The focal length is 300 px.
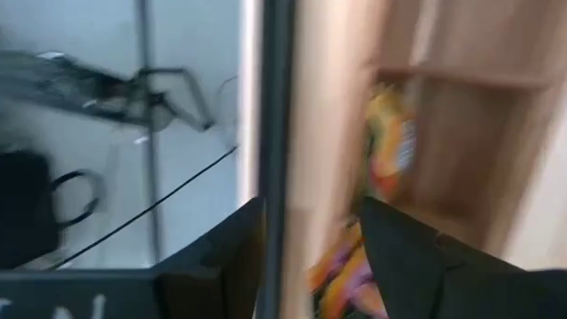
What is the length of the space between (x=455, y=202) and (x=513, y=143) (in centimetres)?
4.1

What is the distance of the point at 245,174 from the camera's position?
0.679ft

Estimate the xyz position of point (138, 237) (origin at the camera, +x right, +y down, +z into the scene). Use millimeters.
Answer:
(-743, 399, 1539)

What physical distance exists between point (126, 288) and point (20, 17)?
2203 millimetres

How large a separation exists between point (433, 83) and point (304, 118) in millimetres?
77

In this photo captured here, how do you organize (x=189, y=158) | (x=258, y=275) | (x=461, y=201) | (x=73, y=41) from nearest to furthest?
(x=258, y=275)
(x=461, y=201)
(x=189, y=158)
(x=73, y=41)

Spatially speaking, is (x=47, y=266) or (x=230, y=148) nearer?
(x=230, y=148)

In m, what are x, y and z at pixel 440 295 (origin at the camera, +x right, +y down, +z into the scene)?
(0.032, 0.027, 0.059)

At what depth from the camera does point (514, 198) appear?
157mm

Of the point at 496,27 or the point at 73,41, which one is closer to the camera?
the point at 496,27

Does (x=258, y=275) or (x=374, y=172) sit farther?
(x=374, y=172)

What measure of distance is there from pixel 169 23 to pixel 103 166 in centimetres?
81.4

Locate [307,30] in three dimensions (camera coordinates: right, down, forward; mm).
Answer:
(14, -78, 180)

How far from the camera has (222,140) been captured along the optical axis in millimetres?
1213

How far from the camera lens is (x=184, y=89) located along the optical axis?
1.242 m

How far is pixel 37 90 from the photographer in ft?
3.022

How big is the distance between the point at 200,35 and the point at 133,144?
2.042 feet

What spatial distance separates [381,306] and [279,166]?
97 mm

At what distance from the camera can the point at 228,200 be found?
125.8cm

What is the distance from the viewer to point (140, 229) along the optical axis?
1.520 meters

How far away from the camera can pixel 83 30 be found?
1.421 m

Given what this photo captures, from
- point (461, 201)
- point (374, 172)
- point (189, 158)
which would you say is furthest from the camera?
point (189, 158)

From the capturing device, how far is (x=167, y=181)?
1381mm
